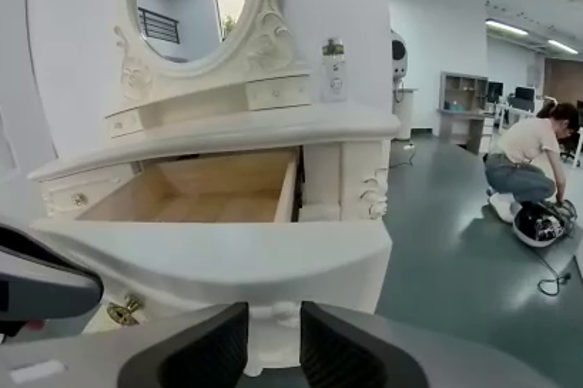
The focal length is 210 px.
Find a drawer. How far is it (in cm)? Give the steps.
Position in the image: (292, 89)
Edges: (246, 95), (309, 89)
Size in pixels = √((309 − 246)² + (95 − 89)²) = 63 px
Real size ≈ 17.0 cm
Depth = focal length × real size / size in pixels = 210 × 17.0 / 63 = 56.7 cm
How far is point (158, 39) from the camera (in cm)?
62.4
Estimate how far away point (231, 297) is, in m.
0.113
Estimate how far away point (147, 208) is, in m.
0.401
